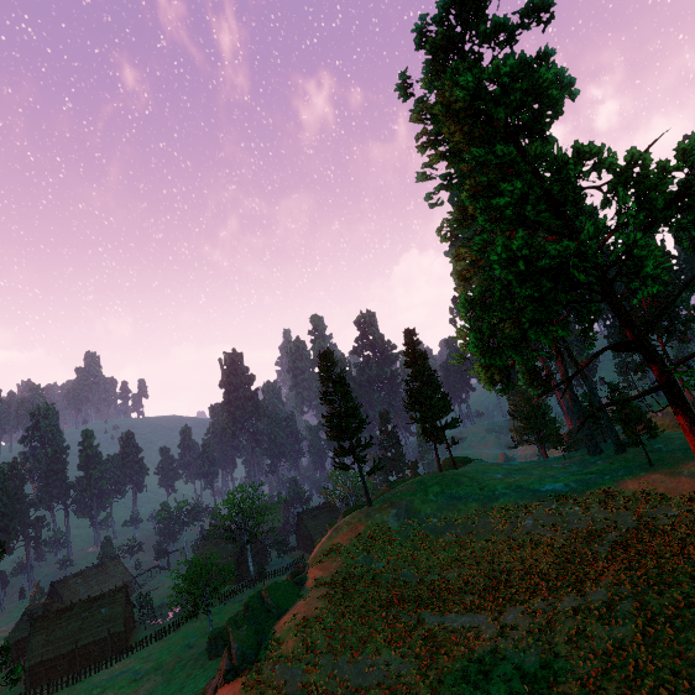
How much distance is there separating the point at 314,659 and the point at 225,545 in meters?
61.9

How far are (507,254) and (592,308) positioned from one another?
6066 millimetres

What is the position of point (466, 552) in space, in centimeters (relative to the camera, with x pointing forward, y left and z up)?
(3116, -922, -1573)

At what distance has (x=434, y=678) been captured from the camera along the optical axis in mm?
19535

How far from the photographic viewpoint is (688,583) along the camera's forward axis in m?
17.3

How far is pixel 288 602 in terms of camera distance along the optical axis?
99.2 feet

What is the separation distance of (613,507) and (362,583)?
1916cm

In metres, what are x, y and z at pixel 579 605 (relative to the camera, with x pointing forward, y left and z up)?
(18.87, -10.78, -11.94)

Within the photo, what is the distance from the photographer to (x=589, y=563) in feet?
78.4

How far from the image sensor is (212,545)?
79.8 meters

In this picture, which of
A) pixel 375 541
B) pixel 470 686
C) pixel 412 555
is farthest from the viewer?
pixel 375 541

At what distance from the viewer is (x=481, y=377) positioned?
1141cm

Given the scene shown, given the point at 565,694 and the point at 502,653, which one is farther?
the point at 502,653

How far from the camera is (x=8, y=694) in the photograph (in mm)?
55904

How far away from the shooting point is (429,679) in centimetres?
1958

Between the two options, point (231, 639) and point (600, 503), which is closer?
point (231, 639)

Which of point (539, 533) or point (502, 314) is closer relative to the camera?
point (502, 314)

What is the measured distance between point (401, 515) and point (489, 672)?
18654 mm

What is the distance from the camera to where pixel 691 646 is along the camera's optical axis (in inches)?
580

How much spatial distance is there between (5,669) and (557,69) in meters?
94.1

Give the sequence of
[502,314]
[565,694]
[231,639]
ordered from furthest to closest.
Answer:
[231,639] > [565,694] > [502,314]

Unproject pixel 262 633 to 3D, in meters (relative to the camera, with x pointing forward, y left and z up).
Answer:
(27.39, 5.71, -19.24)

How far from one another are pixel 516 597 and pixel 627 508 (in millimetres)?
11888
